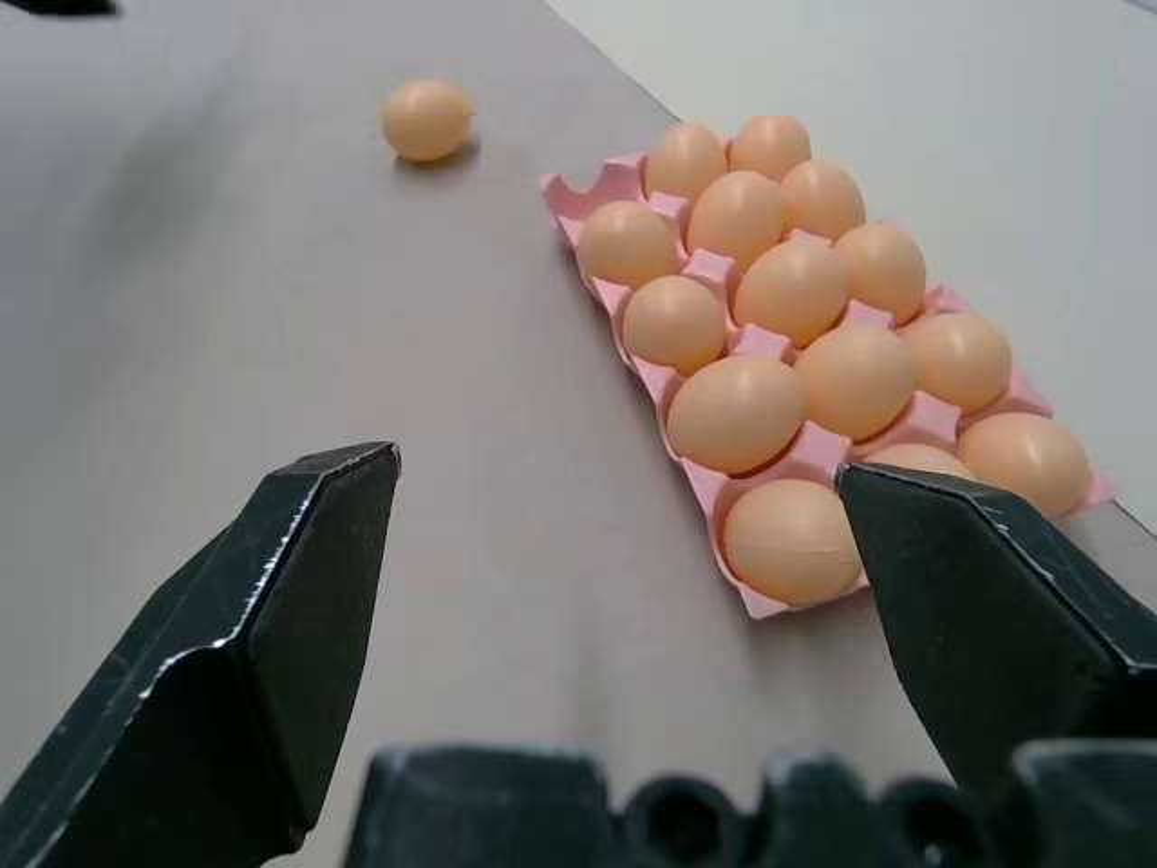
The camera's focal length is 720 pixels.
Measured across, the loose egg comes to 5 centimetres.
The estimated distance from the carton to the loose egg is 25 centimetres.
Checking the carton against the loose egg, the one with less depth is the carton.
